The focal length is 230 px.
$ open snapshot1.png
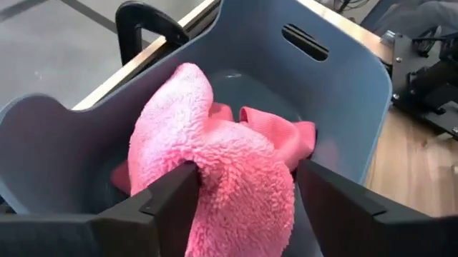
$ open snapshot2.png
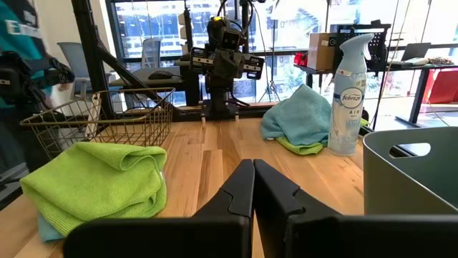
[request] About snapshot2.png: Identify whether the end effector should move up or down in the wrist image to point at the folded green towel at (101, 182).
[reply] down
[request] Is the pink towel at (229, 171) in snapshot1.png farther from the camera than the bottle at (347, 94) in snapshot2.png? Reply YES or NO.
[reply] NO
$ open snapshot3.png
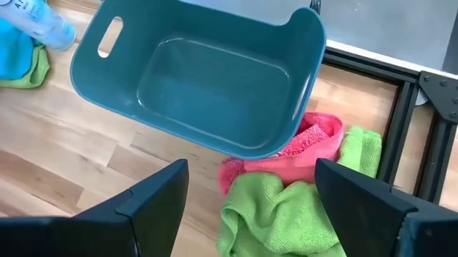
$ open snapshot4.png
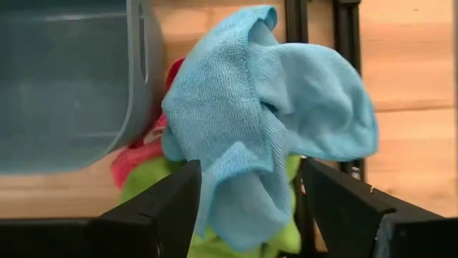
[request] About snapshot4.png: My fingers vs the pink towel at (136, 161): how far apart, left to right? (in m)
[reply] 0.108 left
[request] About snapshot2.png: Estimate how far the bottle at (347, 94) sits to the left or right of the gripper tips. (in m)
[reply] 0.211 right
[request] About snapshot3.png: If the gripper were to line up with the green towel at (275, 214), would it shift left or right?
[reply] right
